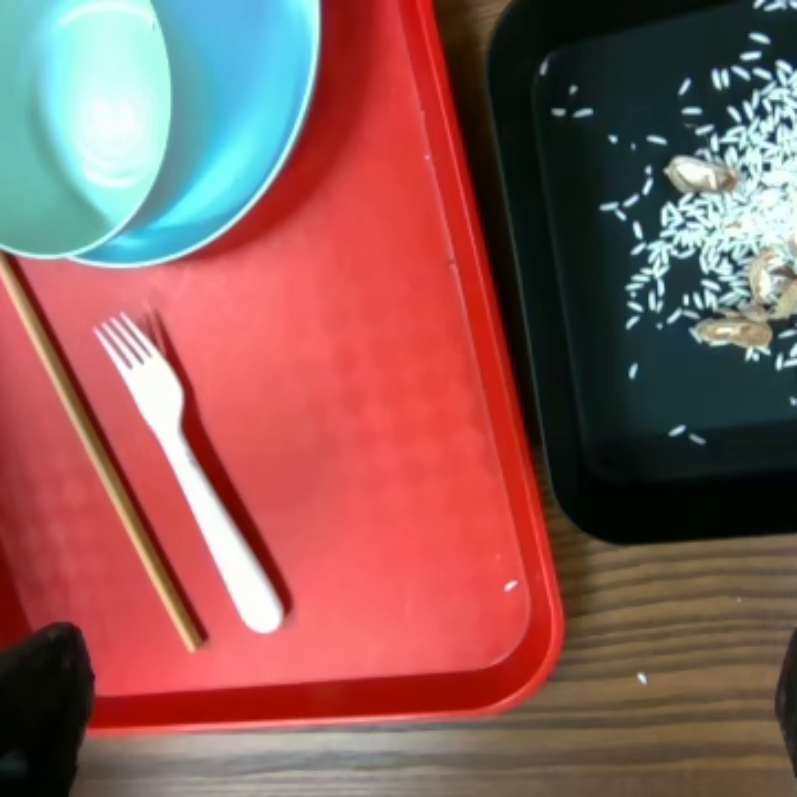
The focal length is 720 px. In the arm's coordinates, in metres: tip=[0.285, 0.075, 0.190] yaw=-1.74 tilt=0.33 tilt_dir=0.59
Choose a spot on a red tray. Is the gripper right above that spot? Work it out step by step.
Red tray: pixel (330, 317)
Spot straight below the gripper: (545, 410)
Gap right in the image ≈ -0.094 m
Gap up in the image ≈ 0.028 m
Image right, in the arm's axes = (cos(yaw), sin(yaw)) = (cos(-1.74), sin(-1.74)) = (-0.168, -0.986)
Image up, in the arm's axes = (-sin(yaw), cos(yaw)) = (0.986, -0.168)
Move = gap right × image right + gap up × image up = -0.094 × (-0.168, -0.986) + 0.028 × (0.986, -0.168) = (0.043, 0.088) m
Goal = tip + move = (0.285, 0.075) + (0.043, 0.088) = (0.328, 0.163) m
Length of the move = √(0.043² + 0.088²) = 0.098 m
Lined up (within 0.02 m)? 0.098 ≥ 0.02, so no
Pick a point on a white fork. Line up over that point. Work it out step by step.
White fork: pixel (147, 375)
Spot straight below the gripper: (545, 410)
Gap right in the image ≈ -0.182 m
Gap up in the image ≈ 0.000 m
Image right, in the arm's axes = (cos(yaw), sin(yaw)) = (cos(-1.74), sin(-1.74)) = (-0.168, -0.986)
Image up, in the arm's axes = (-sin(yaw), cos(yaw)) = (0.986, -0.168)
Move = gap right × image right + gap up × image up = -0.182 × (-0.168, -0.986) + 0.000 × (0.986, -0.168) = (0.031, 0.179) m
Goal = tip + move = (0.285, 0.075) + (0.031, 0.179) = (0.316, 0.254) m
Length of the move = √(0.031² + 0.179²) = 0.182 m
Already lined up (within 0.02 m)? 0.182 ≥ 0.02, so no
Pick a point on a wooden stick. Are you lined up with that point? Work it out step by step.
Wooden stick: pixel (109, 474)
Spot straight below the gripper: (545, 410)
Gap right in the image ≈ -0.210 m
Gap up in the image ≈ -0.050 m
Image right, in the arm's axes = (cos(yaw), sin(yaw)) = (cos(-1.74), sin(-1.74)) = (-0.168, -0.986)
Image up, in the arm's axes = (-sin(yaw), cos(yaw)) = (0.986, -0.168)
Move = gap right × image right + gap up × image up = -0.210 × (-0.168, -0.986) + (-0.050) × (0.986, -0.168) = (-0.014, 0.215) m
Goal = tip + move = (0.285, 0.075) + (-0.014, 0.215) = (0.271, 0.290) m
Length of the move = √((-0.014)² + 0.215²) = 0.215 m
Lined up (within 0.02 m)? 0.215 ≥ 0.02, so no
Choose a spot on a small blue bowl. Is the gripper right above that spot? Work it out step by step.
Small blue bowl: pixel (242, 43)
Spot straight below the gripper: (545, 410)
Gap right in the image ≈ -0.126 m
Gap up in the image ≈ 0.136 m
Image right, in the arm's axes = (cos(yaw), sin(yaw)) = (cos(-1.74), sin(-1.74)) = (-0.168, -0.986)
Image up, in the arm's axes = (-sin(yaw), cos(yaw)) = (0.986, -0.168)
Move = gap right × image right + gap up × image up = -0.126 × (-0.168, -0.986) + 0.136 × (0.986, -0.168) = (0.155, 0.101) m
Goal = tip + move = (0.285, 0.075) + (0.155, 0.101) = (0.440, 0.176) m
Length of the move = √(0.155² + 0.101²) = 0.185 m
Lined up (within 0.02 m)? 0.185 ≥ 0.02, so no
